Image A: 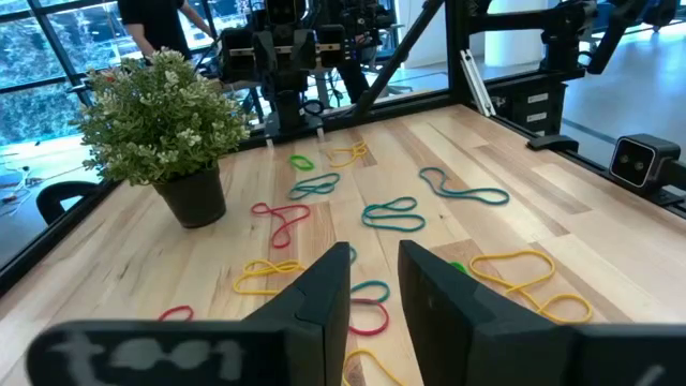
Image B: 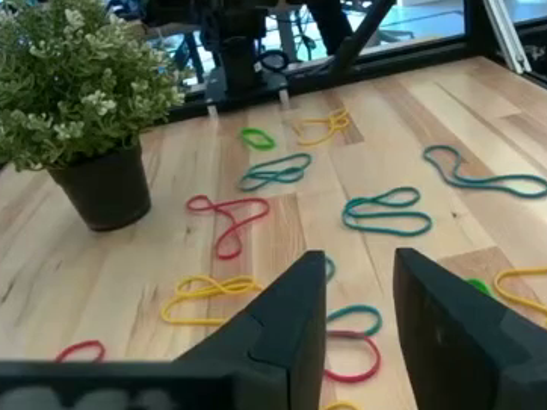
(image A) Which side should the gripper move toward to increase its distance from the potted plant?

right

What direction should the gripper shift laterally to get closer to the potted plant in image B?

left

